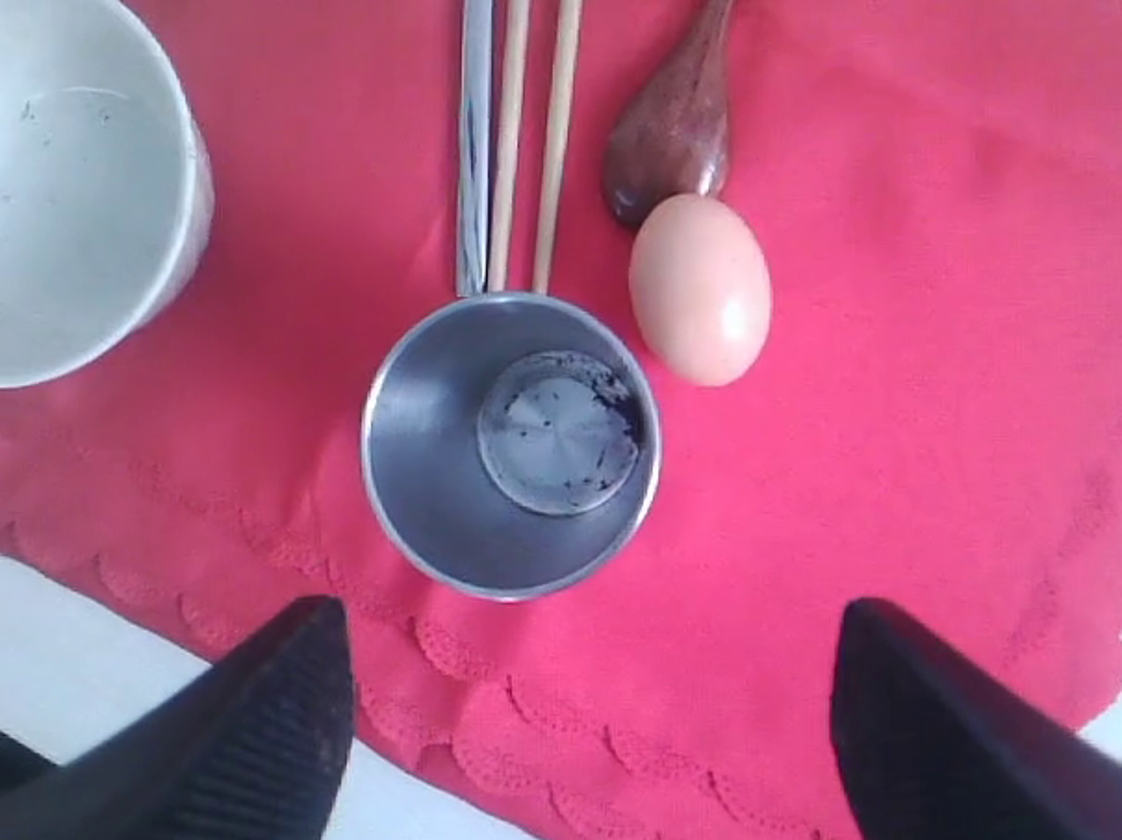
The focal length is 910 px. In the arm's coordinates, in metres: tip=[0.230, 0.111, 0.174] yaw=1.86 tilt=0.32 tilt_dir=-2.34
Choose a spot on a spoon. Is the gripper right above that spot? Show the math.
Spoon: at (670, 138)
Where the gripper would land: (657, 510)
Error right in the image: about -0.004 m
Error up in the image: about 0.107 m
Image right, in the arm's axes = (cos(yaw), sin(yaw)) = (cos(1.86), sin(1.86)) = (-0.285, 0.958)
Image up, in the arm's axes = (-sin(yaw), cos(yaw)) = (-0.958, -0.285)
Move = error right * image right + error up * image up = -0.004 * (-0.285, 0.958) + 0.107 * (-0.958, -0.285) = (-0.101, -0.034) m
Goal = tip + move = (0.230, 0.111) + (-0.101, -0.034) = (0.129, 0.077) m
Length of the move = sqrt((-0.101)^2 + (-0.034)^2) = 0.107 m
Lined up (within 0.02 m)? 0.107 >= 0.02, so no
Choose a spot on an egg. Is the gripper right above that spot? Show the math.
Egg: at (698, 264)
Where the gripper would land: (657, 510)
Error right in the image: about 0.007 m
Error up in the image: about 0.065 m
Image right, in the arm's axes = (cos(yaw), sin(yaw)) = (cos(1.86), sin(1.86)) = (-0.285, 0.958)
Image up, in the arm's axes = (-sin(yaw), cos(yaw)) = (-0.958, -0.285)
Move = error right * image right + error up * image up = 0.007 * (-0.285, 0.958) + 0.065 * (-0.958, -0.285) = (-0.064, -0.012) m
Goal = tip + move = (0.230, 0.111) + (-0.064, -0.012) = (0.166, 0.099) m
Length of the move = sqrt((-0.064)^2 + (-0.012)^2) = 0.065 m
Lined up (within 0.02 m)? 0.065 >= 0.02, so no
